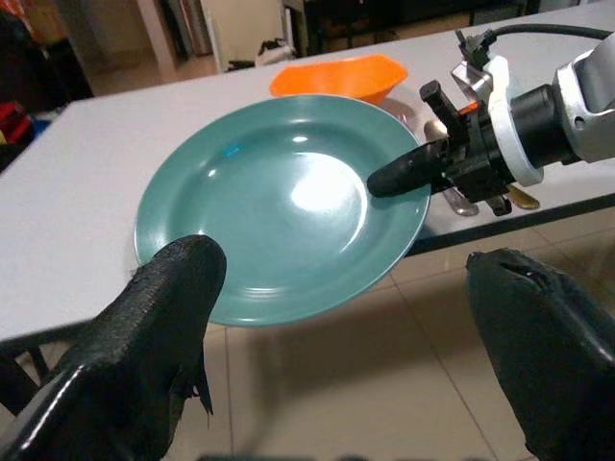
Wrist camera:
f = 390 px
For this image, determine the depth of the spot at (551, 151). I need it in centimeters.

Roughly 22.3 centimeters from the viewpoint.

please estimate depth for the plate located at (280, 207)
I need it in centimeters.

The plate located at (280, 207) sits about 31.5 centimeters away.

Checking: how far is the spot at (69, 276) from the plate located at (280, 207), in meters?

Around 0.203 meters, point to point.

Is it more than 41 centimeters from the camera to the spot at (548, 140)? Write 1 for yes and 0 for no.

0

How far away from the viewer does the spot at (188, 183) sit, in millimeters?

That's 332 millimeters.

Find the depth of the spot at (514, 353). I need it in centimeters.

7.9 centimeters or so.

